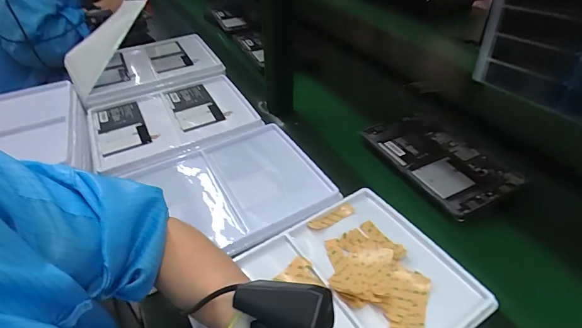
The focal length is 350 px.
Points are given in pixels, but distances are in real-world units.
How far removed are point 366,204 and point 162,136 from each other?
17.27 inches

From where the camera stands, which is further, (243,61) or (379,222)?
(243,61)

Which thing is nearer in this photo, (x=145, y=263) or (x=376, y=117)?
(x=145, y=263)

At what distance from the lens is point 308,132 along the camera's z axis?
2.416 feet

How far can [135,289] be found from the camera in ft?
1.14

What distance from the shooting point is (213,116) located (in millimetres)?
780

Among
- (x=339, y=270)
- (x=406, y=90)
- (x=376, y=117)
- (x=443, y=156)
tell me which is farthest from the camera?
(x=406, y=90)

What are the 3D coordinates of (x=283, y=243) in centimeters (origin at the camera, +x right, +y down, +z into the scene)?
(-1.2, 11.7, 52.2)

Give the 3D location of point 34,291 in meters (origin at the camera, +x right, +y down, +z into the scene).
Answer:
(-0.170, 0.084, 0.235)

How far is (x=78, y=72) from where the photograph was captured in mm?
835

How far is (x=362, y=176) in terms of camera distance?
2.189 feet

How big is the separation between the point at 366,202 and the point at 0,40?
102.9cm

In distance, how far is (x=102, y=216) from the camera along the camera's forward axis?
30.7 cm

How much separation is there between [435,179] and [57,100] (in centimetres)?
84.3

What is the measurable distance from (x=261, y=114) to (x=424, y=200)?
1.276 ft

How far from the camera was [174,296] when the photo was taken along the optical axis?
34.2 cm

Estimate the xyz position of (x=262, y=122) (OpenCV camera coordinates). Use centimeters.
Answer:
(-5.8, -8.6, 73.6)

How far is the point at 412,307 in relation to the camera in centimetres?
43.9

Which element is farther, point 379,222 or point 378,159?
point 378,159

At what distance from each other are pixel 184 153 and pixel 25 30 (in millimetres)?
621

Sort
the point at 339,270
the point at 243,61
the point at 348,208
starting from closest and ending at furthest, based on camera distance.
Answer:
the point at 339,270, the point at 348,208, the point at 243,61

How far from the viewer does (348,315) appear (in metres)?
0.42

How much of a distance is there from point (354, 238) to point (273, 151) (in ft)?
0.84
